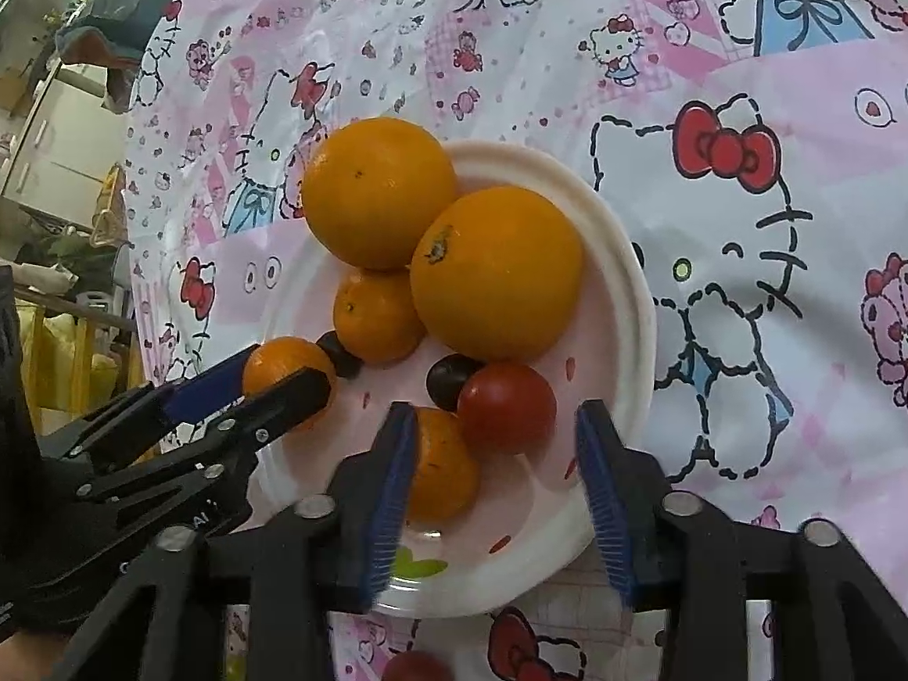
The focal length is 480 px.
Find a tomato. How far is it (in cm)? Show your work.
Pixel: (507, 406)
Edge pixels: (457, 402), (555, 413)
Apparent span = sqrt((555 - 457)^2 + (413 - 402)^2) = 99 px
Physical span: about 3.3 cm
Depth = focal length * physical span / apparent span = 480 * 3.3 / 99 = 16.0 cm
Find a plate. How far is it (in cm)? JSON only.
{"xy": [525, 526], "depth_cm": 15.4}
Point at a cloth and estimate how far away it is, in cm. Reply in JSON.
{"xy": [881, 227], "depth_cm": 11.1}
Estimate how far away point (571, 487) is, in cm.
15.0
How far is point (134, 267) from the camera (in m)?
0.380
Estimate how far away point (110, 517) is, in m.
0.096
